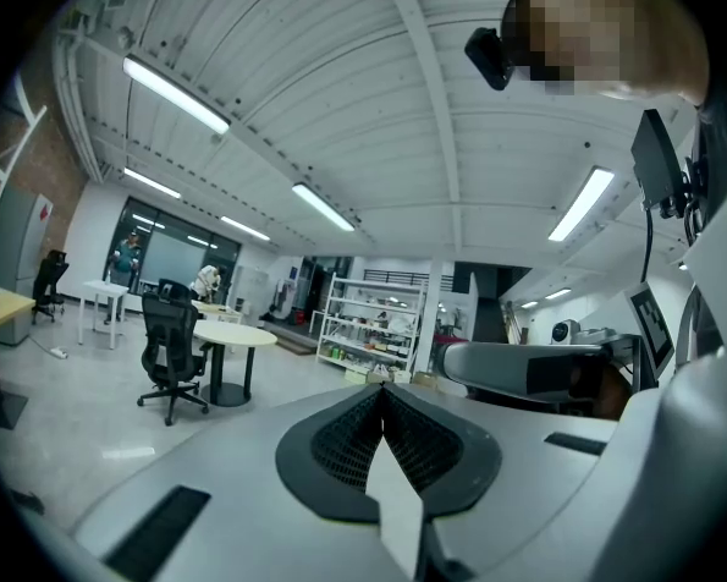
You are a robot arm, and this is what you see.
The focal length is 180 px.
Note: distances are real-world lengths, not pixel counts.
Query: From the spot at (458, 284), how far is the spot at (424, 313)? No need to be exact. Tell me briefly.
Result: Approximately 3.8 m.
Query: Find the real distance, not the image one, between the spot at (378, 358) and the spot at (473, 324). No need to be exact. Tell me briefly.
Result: Around 3.1 m, point to point.
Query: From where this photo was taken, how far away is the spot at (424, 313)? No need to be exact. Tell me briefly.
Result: 3.4 m from the camera.
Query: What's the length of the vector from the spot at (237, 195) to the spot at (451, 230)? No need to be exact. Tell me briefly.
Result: Around 4.0 m.
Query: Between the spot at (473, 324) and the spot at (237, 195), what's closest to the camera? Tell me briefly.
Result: The nearer one is the spot at (237, 195).
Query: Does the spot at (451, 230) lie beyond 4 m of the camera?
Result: no
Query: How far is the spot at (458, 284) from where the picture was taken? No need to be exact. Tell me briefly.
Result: Maybe 6.4 m.
